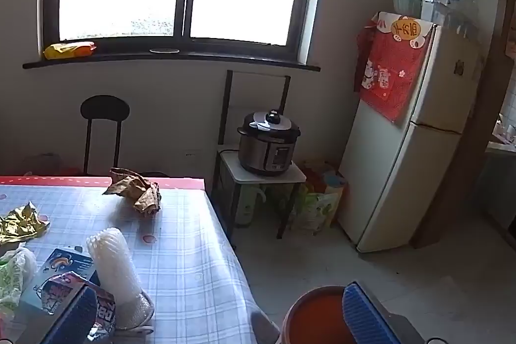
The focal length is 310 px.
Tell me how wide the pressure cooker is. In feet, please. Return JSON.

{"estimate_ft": 0.9}

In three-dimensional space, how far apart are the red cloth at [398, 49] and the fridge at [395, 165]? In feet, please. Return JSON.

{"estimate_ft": 2.0}

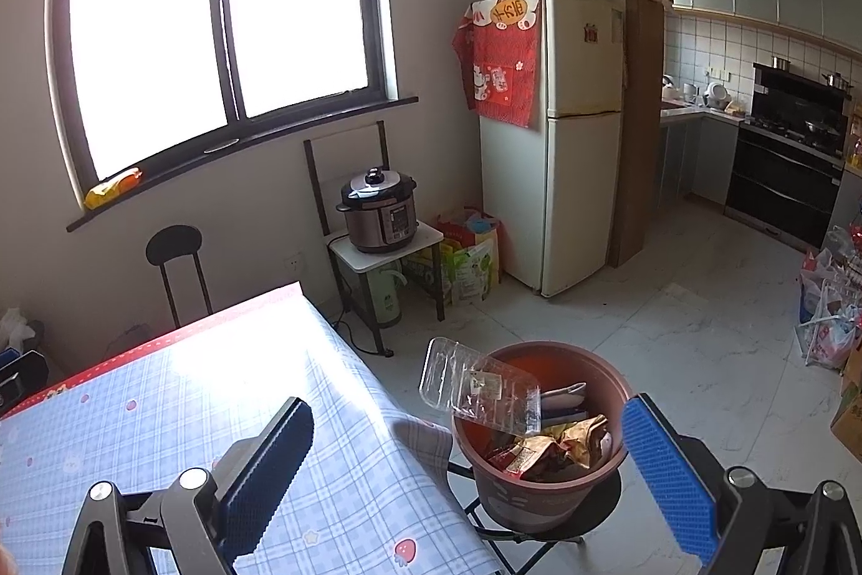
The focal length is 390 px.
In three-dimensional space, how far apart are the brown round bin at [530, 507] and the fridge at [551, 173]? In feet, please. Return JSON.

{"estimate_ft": 4.2}

